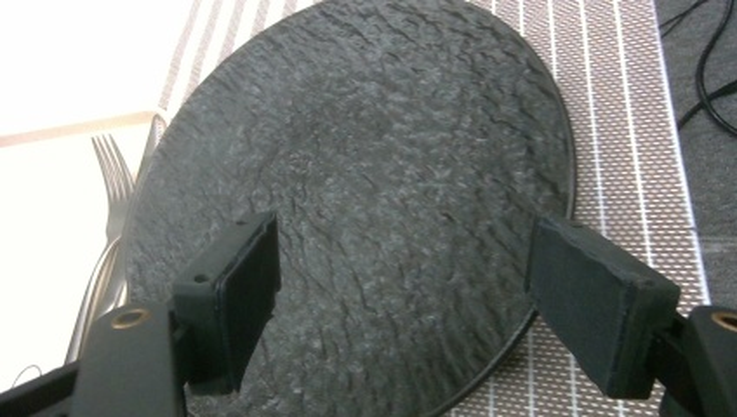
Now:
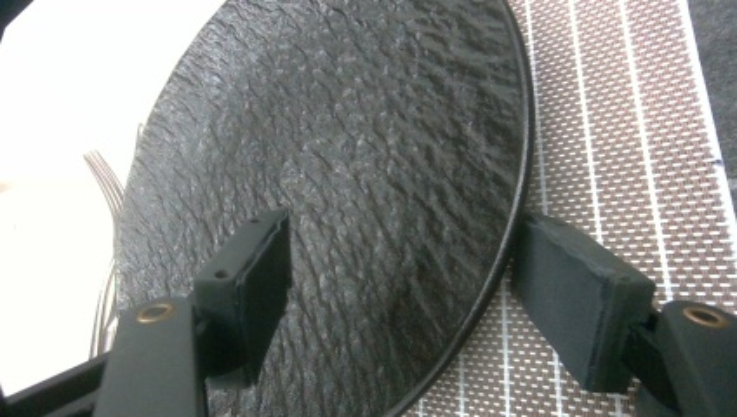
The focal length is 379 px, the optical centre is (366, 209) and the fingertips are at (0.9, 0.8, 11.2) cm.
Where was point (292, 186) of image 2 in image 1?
[336, 201]
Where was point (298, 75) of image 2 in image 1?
[346, 102]
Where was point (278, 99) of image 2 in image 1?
[324, 120]
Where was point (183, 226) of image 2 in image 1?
[207, 223]
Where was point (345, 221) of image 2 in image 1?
[390, 238]
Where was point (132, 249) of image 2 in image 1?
[147, 239]
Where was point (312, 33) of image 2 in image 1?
[364, 69]
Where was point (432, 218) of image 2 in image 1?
[481, 245]
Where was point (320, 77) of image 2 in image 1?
[370, 108]
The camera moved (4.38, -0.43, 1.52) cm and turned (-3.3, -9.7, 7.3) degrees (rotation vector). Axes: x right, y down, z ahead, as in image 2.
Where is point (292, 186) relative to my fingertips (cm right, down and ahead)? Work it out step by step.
In image 1: (336, 201)
Lens distortion: small
Corrected for the turn = (336, 201) rotated by (3.3, 9.7, -7.3) degrees = (398, 179)
Parallax in x = 398 - 292 = 106 px
Pixels from centre = 398 - 366 = 32 px
Depth = (focal length * move right - pixels from centre * move ahead) / parallax = (379 * 4.38 - 32 * 1.52) / 106 = (1660.02 - 48.64) / 106 = 1611.38 / 106 = 15.2 cm
Right of the camera = (x - centre x) * depth / focal length = (292 - 366) * 15.2 / 379 = -3.0 cm
Down from the camera = (y - centre y) * depth / focal length = (186 - 209) * 15.2 / 379 = -0.9 cm
Offset = (right, down, depth) - fingertips = (-3.0, -0.9, 15.2) - (0.9, 0.8, 11.2) = (-3.9, -1.7, 4.0) cm
Is that point where the fingertips would close? no
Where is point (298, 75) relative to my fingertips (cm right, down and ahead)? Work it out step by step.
In image 1: (346, 102)
Lens distortion: small
Corrected for the turn = (346, 102) rotated by (3.3, 9.7, -7.3) degrees = (395, 77)
Parallax in x = 395 - 298 = 97 px
Pixels from centre = 395 - 366 = 29 px
Depth = (focal length * move right - pixels from centre * move ahead) / parallax = (379 * 4.38 - 29 * 1.52) / 97 = (1660.02 - 44.08) / 97 = 1615.94 / 97 = 16.7 cm
Right of the camera = (x - centre x) * depth / focal length = (298 - 366) * 16.7 / 379 = -3.0 cm
Down from the camera = (y - centre y) * depth / focal length = (75 - 209) * 16.7 / 379 = -5.9 cm
Offset = (right, down, depth) - fingertips = (-3.0, -5.9, 16.7) - (0.9, 0.8, 11.2) = (-3.9, -6.7, 5.5) cm
Is that point where the fingertips would close? no
